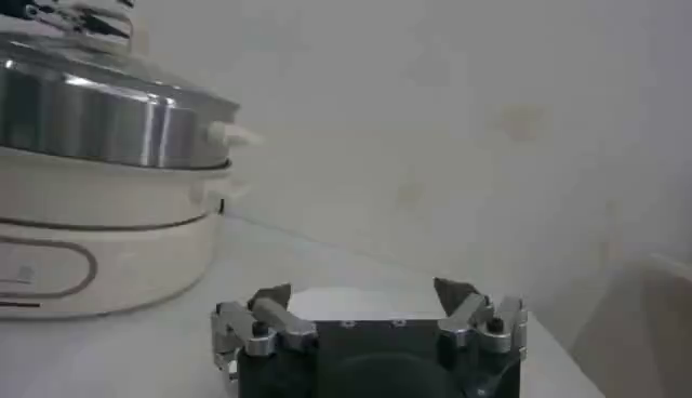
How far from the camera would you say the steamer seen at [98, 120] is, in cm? Approximately 27.9 cm.
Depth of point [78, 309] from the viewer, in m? Close to 0.311 m.
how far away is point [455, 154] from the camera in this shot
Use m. 0.643 m, roughly.
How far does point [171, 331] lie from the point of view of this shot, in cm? The depth is 33.7 cm.
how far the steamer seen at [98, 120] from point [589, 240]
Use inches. Close to 29.7 in.
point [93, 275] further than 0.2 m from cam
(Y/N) Y
